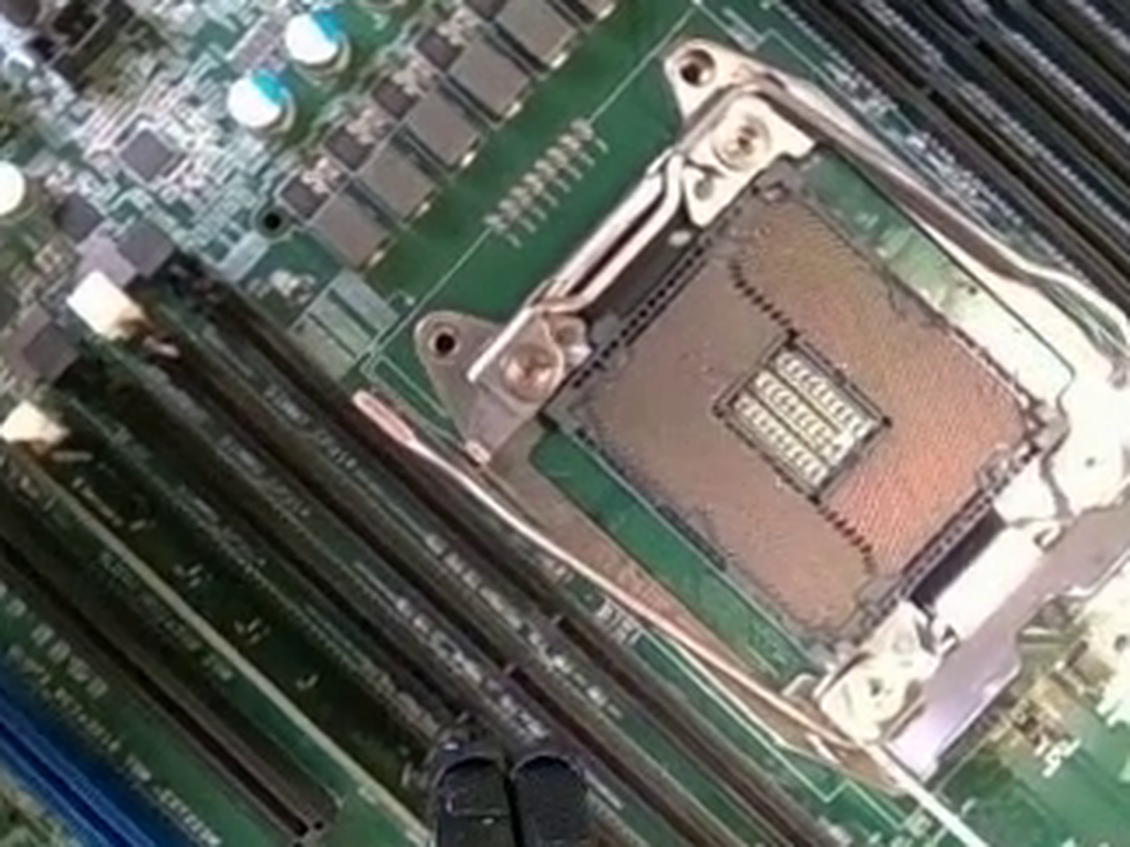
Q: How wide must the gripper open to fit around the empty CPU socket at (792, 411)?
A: Best guess: 5.8 cm.
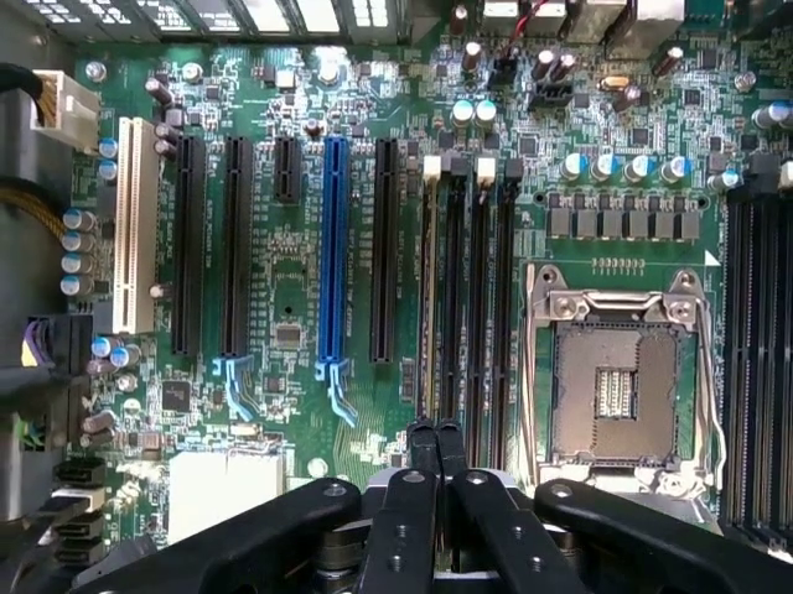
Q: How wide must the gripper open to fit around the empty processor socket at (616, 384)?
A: Best guess: 4.8 cm.
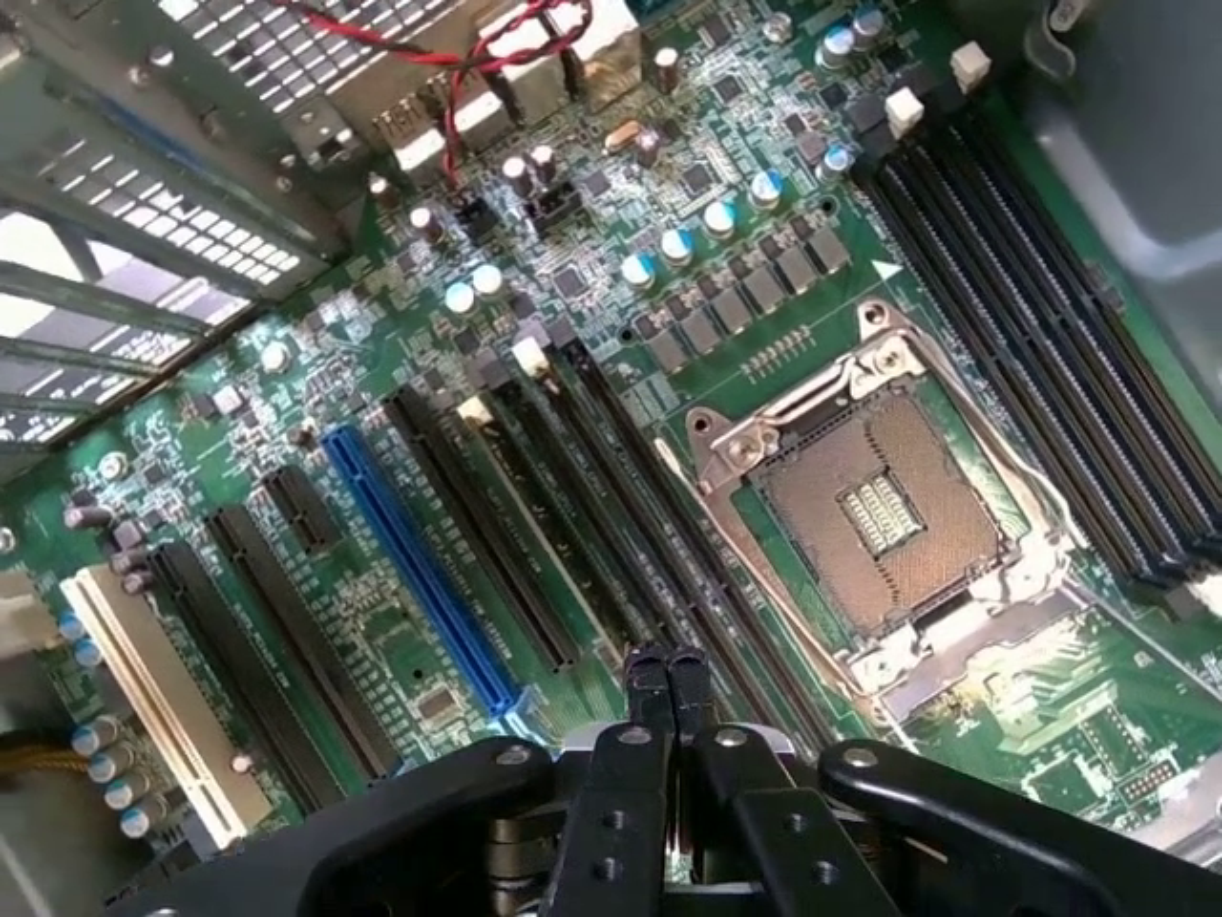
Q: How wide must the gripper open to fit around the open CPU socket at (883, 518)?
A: Best guess: 7.6 cm.
